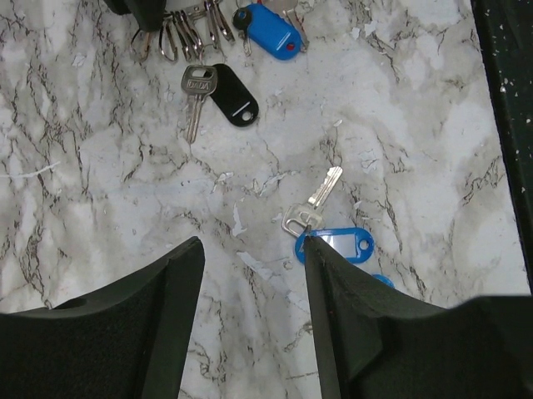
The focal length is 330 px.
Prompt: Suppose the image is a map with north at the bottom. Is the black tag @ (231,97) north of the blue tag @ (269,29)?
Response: yes

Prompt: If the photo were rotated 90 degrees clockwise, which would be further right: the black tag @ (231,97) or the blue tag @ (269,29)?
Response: the blue tag

